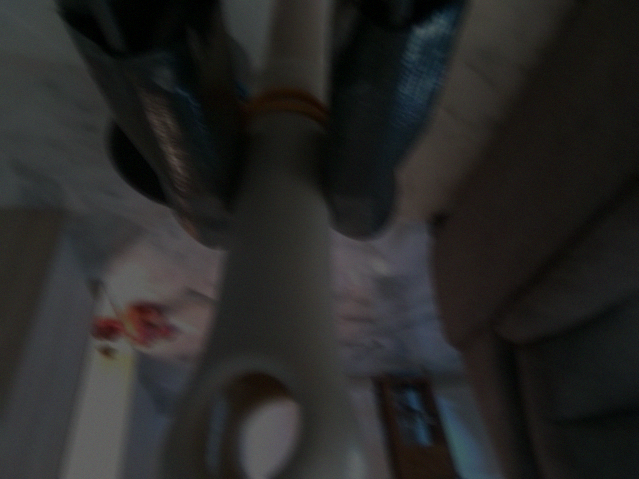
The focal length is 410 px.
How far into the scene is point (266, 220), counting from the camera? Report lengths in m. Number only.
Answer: 0.07
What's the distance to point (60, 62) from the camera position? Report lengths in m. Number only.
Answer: 0.83
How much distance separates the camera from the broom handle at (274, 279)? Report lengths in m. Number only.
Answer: 0.07
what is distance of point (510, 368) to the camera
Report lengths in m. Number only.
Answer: 0.99
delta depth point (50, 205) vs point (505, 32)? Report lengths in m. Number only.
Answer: 0.22
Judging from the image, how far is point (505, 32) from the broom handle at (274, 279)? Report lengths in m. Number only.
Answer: 1.06
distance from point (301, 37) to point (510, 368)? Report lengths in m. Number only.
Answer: 1.07
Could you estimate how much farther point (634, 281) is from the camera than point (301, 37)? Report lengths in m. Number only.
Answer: 0.70
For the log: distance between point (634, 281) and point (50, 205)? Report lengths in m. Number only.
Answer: 1.42
